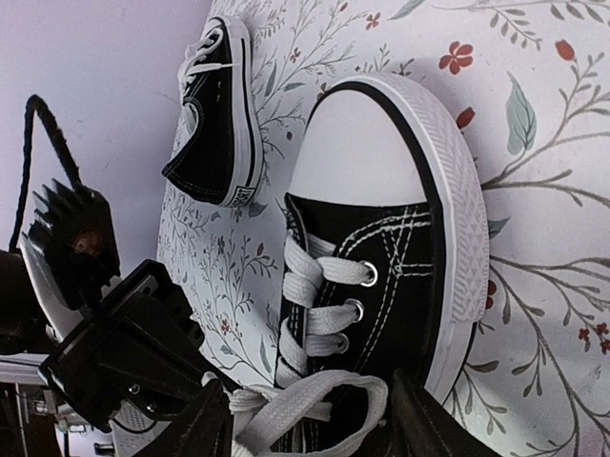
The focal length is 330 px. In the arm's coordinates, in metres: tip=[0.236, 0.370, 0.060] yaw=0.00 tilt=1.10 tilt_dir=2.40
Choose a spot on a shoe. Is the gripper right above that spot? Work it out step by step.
Shoe: pixel (216, 166)
Where the gripper would land: (311, 392)
Error right in the image ≈ -0.132 m
Error up in the image ≈ 0.126 m
Image right, in the arm's axes = (cos(yaw), sin(yaw)) = (cos(0.00), sin(0.00)) = (1.000, 0.000)
Image up, in the arm's axes = (-sin(yaw), cos(yaw)) = (0.000, 1.000)
Move = error right × image right + error up × image up = -0.132 × (1.000, 0.000) + 0.126 × (0.000, 1.000) = (-0.132, 0.126) m
Target = tip + move = (0.236, 0.370) + (-0.132, 0.126) = (0.104, 0.496) m
Distance to move = √((-0.132)² + 0.126²) = 0.182 m
Lined up (within 0.02 m)? 0.182 ≥ 0.02, so no
